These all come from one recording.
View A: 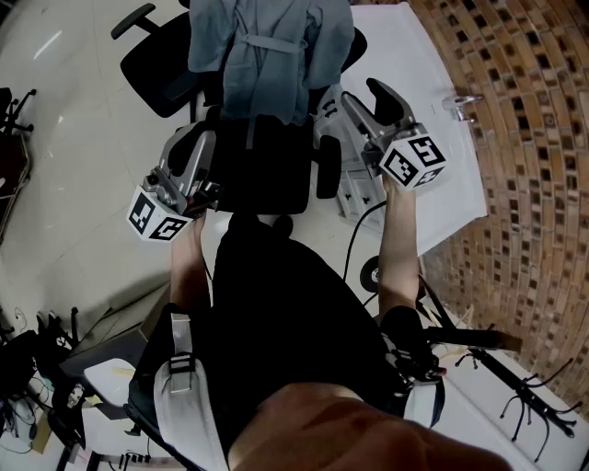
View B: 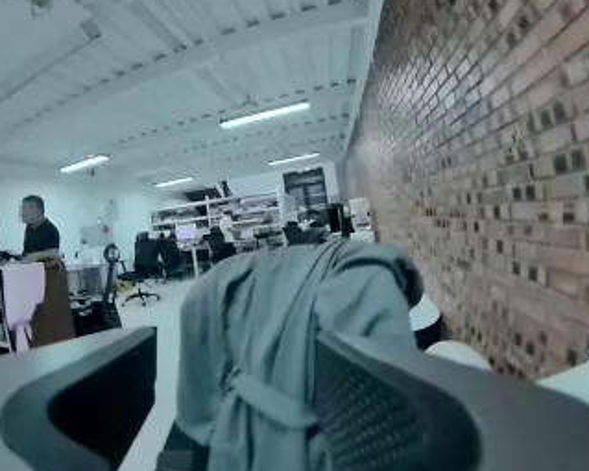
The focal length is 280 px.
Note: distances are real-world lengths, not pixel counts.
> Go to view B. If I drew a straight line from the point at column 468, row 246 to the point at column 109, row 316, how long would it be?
2.59 meters
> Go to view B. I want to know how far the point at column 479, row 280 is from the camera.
1.19 meters
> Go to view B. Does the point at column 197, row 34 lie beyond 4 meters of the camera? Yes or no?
no
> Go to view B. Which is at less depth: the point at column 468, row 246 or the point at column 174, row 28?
the point at column 468, row 246
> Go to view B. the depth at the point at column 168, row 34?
1.92 meters
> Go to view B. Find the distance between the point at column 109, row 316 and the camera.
2.07 meters
